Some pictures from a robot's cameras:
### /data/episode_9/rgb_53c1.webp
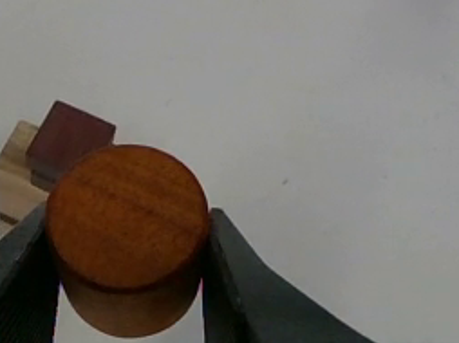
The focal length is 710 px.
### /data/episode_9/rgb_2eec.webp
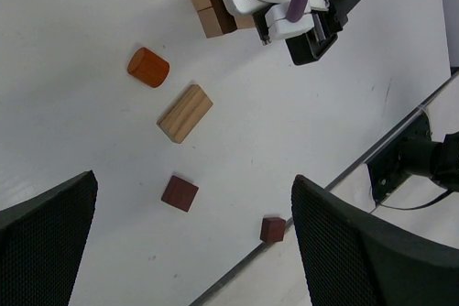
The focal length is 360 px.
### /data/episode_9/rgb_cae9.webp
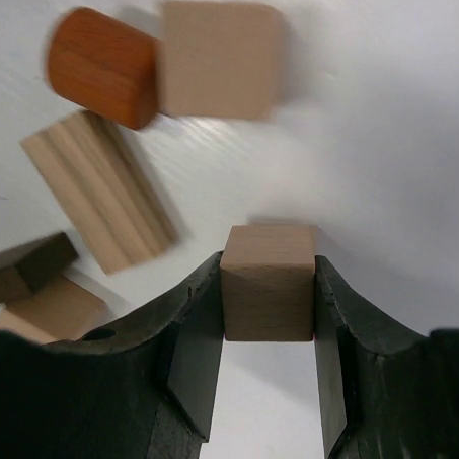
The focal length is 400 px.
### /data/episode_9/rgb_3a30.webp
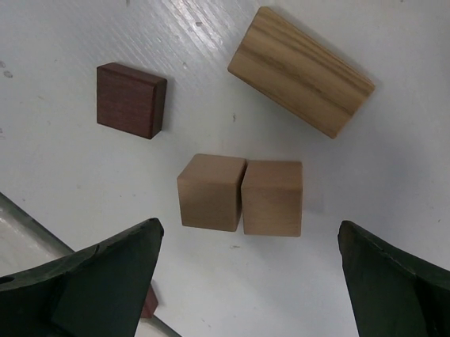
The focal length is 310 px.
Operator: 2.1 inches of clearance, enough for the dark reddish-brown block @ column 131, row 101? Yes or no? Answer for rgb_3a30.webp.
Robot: Yes
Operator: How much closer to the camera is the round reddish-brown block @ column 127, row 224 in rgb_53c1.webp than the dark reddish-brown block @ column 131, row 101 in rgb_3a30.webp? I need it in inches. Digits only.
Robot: 1.0
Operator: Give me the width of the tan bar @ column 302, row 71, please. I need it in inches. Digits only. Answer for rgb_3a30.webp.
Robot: 1.2
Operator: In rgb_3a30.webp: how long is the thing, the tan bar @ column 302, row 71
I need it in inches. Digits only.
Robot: 2.3
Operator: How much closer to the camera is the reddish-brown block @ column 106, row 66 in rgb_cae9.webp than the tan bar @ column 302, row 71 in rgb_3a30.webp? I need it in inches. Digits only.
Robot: 0.9
